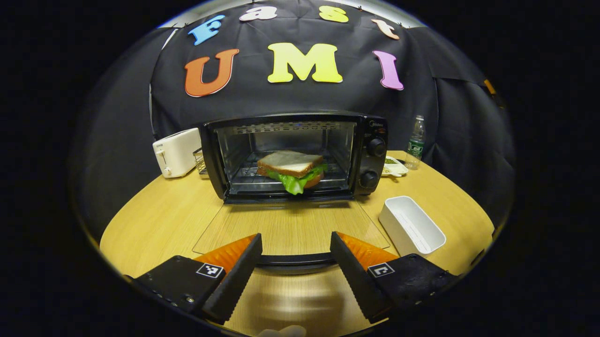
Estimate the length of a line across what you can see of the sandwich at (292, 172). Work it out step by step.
Real size ≈ 12.7 cm
Edges: (258, 167), (322, 177)
Size in the image = √((322 - 258)² + (177 - 167)²) = 65 px
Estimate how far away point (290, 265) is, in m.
0.148
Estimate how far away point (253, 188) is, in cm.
29.5
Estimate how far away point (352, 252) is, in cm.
9.7
